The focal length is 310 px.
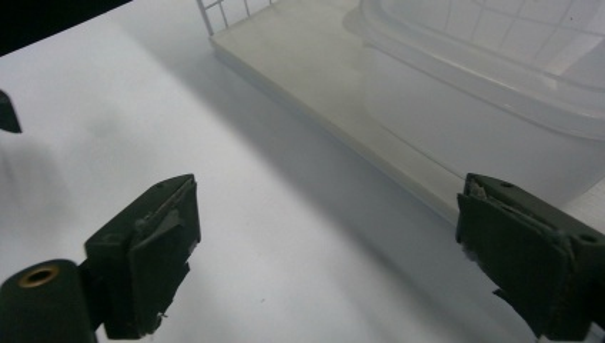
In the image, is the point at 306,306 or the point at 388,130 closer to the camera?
the point at 306,306

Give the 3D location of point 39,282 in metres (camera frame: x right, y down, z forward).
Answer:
(-0.049, 0.021, 0.058)

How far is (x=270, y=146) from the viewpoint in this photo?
204mm

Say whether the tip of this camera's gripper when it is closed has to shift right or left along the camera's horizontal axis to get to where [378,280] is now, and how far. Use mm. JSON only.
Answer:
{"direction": "right", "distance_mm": 28}

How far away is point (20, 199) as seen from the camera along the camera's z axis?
8.00 inches

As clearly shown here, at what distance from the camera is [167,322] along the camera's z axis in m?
0.15

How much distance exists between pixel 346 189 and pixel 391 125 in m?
0.04

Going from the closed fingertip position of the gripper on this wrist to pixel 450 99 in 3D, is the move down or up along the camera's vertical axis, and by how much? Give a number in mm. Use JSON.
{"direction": "up", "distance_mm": 36}

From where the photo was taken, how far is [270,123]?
0.22m

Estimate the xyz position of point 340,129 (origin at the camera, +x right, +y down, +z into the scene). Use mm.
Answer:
(23, -25, 185)

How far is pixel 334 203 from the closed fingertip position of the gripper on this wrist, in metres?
0.06

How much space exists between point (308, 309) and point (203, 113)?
0.16 m

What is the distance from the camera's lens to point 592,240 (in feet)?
0.20

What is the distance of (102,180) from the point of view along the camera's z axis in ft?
0.67

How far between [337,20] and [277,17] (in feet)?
0.17

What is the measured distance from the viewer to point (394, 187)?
0.17 metres

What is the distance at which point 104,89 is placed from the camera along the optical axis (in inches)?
10.30

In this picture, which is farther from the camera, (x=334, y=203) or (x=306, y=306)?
(x=334, y=203)

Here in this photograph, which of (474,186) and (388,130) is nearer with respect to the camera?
(474,186)

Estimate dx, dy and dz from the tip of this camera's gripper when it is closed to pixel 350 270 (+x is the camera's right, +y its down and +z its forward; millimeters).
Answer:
(15, 42, 40)

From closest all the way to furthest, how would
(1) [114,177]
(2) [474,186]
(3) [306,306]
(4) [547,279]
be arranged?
1. (4) [547,279]
2. (2) [474,186]
3. (3) [306,306]
4. (1) [114,177]

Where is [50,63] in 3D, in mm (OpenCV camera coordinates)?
(-240, -103, 294)

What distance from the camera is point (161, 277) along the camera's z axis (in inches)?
2.86

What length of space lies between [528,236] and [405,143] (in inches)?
4.22

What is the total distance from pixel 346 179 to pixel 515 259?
0.375 ft

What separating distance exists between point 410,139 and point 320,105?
62 millimetres

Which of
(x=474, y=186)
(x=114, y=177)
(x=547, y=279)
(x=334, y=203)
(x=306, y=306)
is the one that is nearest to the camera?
(x=547, y=279)
